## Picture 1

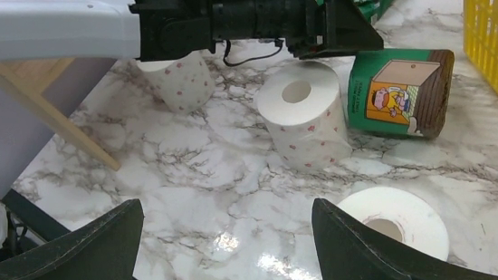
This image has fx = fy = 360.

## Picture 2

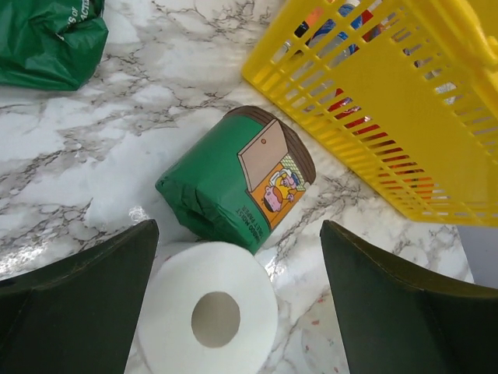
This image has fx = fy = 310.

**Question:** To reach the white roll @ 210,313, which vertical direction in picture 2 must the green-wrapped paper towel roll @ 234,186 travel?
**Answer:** down

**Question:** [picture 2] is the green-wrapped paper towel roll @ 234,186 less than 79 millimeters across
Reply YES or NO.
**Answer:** NO

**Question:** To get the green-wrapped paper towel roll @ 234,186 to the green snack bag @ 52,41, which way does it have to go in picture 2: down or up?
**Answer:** up

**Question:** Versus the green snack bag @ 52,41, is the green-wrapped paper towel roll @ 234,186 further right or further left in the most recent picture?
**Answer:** right

